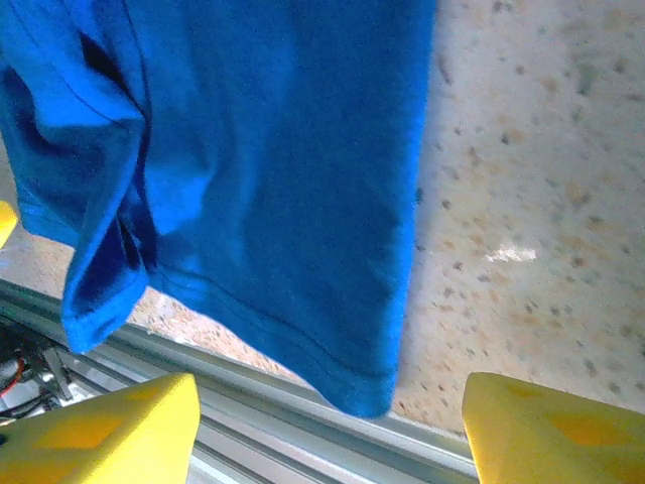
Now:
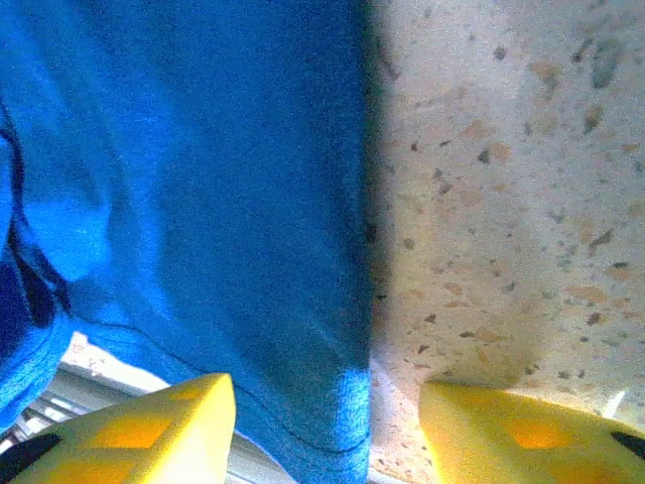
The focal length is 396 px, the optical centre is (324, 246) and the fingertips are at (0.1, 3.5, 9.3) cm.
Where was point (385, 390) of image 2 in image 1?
[415, 333]
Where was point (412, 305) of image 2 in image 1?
[444, 254]
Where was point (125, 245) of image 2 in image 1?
[219, 202]
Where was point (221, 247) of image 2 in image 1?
[300, 203]
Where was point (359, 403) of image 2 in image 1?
[395, 334]
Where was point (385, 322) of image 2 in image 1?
[422, 270]
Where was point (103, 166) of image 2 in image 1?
[217, 139]
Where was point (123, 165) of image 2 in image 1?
[235, 137]
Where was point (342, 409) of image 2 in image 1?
[381, 338]
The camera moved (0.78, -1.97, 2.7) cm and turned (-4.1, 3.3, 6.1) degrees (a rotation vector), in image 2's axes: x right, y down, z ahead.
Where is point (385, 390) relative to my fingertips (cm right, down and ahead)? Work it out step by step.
Match in image 1: (415, 333)
Lens distortion: small
Corrected for the turn = (415, 333) rotated by (4.1, -3.3, -6.1) degrees = (397, 294)
Shift in y = 294 − 390 = -96 px
Pixels from centre = 294 − 246 = 48 px
Depth = (focal length × move down − pixels from centre × move ahead) / shift = (396 × (-1.97) − 48 × 2.7) / (-96) = (-780.12 − 129.6) / (-96) = -909.72 / (-96) = 9.5 cm
Right of the camera = (x − centre x) × depth / focal length = (385 − 324) × 9.5 / 396 = 1.5 cm
Down from the camera = (y − centre y) × depth / focal length = (390 − 246) × 9.5 / 396 = 3.5 cm
From the fingertips = (right, down, depth) − fingertips = (1.5, 3.5, 9.5) − (0.1, 3.5, 9.3) = (1.4, 0.0, 0.2) cm
Is that point where the fingertips would close? yes
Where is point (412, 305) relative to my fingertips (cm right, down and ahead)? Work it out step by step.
Match in image 1: (444, 254)
Lens distortion: small
Corrected for the turn = (444, 254) rotated by (4.1, -3.3, -6.1) degrees = (418, 214)
Shift in y = 214 − 305 = -91 px
Pixels from centre = 214 − 246 = -32 px
Depth = (focal length × move down − pixels from centre × move ahead) / shift = (396 × (-1.97) − (-32) × 2.7) / (-91) = (-780.12 − (-86.4)) / (-91) = -693.72 / (-91) = 7.6 cm
Right of the camera = (x − centre x) × depth / focal length = (412 − 324) × 7.6 / 396 = 1.7 cm
Down from the camera = (y − centre y) × depth / focal length = (305 − 246) × 7.6 / 396 = 1.1 cm
From the fingertips = (right, down, depth) − fingertips = (1.7, 1.1, 7.6) − (0.1, 3.5, 9.3) = (1.6, -2.4, -1.7) cm
Is that point where the fingertips would close? no
